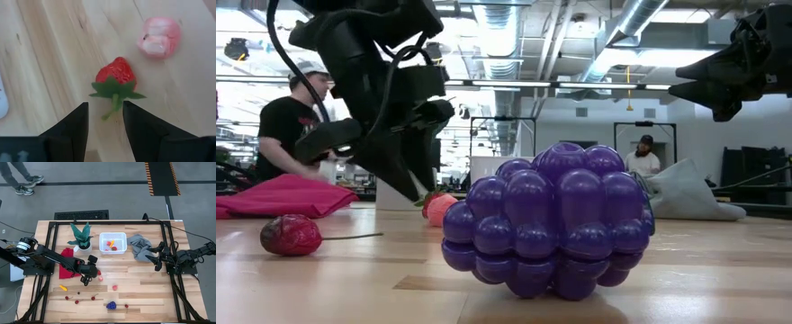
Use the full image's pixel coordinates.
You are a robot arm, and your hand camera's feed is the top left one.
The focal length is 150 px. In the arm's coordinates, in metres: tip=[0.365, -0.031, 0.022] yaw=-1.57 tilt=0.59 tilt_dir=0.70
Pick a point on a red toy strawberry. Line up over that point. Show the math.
Red toy strawberry: pixel (117, 78)
Where the gripper would land: (112, 106)
Error right in the picture: about 0.007 m
Error up in the picture: about 0.023 m
Picture right, in the arm's axes = (cos(yaw), sin(yaw)) = (cos(-1.57), sin(-1.57)) = (0.001, -1.000)
Picture up, in the arm's axes = (-sin(yaw), cos(yaw)) = (1.000, 0.001)
Move = error right * picture right + error up * picture up = 0.007 * (0.001, -1.000) + 0.023 * (1.000, 0.001) = (0.023, -0.007) m
Goal = tip + move = (0.365, -0.031) + (0.023, -0.007) = (0.388, -0.038) m
Length of the move = sqrt(0.023^2 + (-0.007)^2) = 0.024 m
Lined up to begin with (within 0.02 m)? 0.024 >= 0.02, so no
